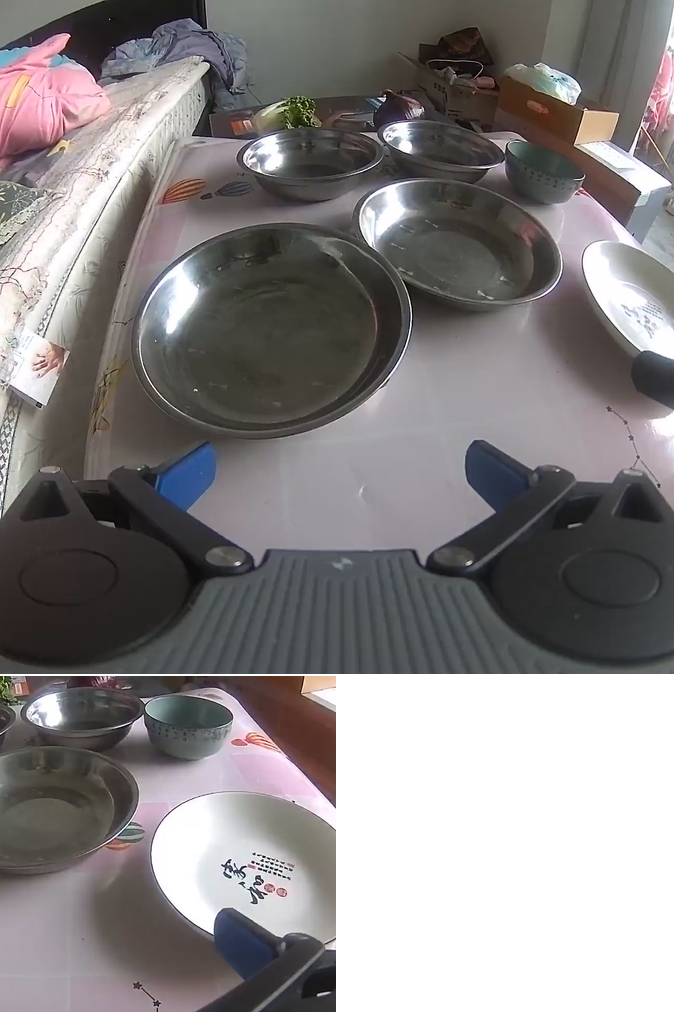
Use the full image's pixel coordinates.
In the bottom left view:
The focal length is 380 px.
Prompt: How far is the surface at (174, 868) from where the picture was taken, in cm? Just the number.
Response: 31.6

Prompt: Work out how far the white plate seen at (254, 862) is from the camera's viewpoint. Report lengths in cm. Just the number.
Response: 35.0

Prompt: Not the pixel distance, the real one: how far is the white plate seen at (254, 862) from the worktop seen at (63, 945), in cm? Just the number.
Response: 18.4

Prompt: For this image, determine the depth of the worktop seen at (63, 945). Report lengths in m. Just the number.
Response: 0.267

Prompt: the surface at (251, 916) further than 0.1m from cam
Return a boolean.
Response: true

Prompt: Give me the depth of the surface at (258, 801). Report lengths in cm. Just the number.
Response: 37.7

